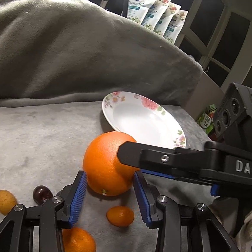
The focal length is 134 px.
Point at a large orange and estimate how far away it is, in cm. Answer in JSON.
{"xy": [107, 163], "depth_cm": 11.5}
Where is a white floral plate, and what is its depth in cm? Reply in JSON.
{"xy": [158, 108], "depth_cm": 30.2}
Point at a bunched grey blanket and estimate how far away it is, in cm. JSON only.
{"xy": [47, 49], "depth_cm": 16.6}
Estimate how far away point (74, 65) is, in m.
0.203
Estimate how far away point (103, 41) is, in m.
0.185
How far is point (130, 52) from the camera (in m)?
0.228
